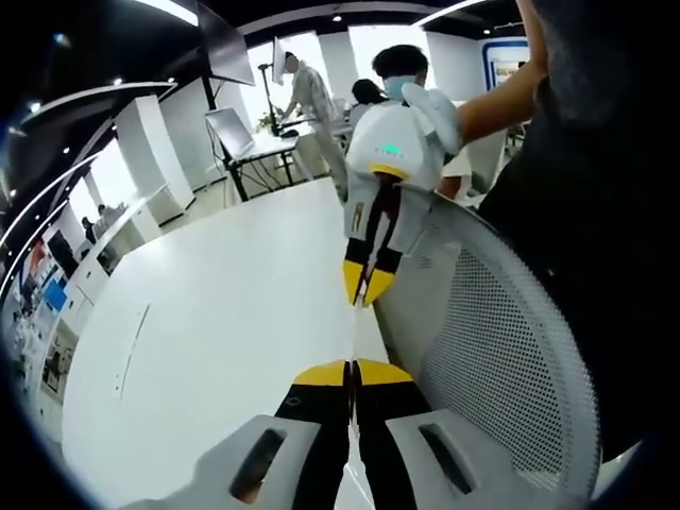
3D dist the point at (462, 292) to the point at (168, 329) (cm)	54.9
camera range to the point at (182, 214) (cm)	337.8
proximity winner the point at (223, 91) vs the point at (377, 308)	point at (377, 308)
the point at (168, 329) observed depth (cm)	35.7
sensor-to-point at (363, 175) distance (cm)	19.3
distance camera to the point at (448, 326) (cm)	24.6
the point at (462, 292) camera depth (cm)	22.7
